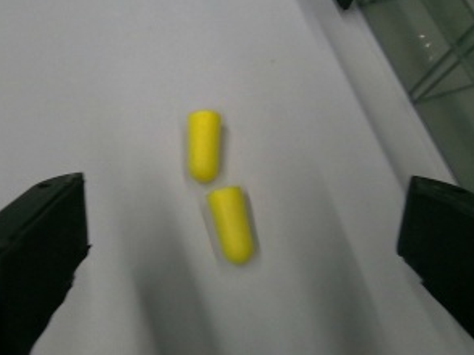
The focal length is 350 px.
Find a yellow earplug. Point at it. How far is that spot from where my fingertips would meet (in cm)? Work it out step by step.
Where the fingertips would meet: at (235, 181), depth ≈ 11.2 cm
Yellow earplug: at (203, 120), depth ≈ 12.4 cm
Ahead = object depth − fingertip depth = 12.4 − 11.2 = 1.2 cm
Right of the fingertips ≈ -1.0 cm
Down from the fingertips ≈ -2.1 cm
Straight-line distance = √(ahead² + right² + down²) = √(1.2² + (-1.0)² + (-2.1)²) = 2.6 cm
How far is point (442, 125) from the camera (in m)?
0.121
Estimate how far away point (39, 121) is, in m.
0.140
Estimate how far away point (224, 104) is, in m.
0.139
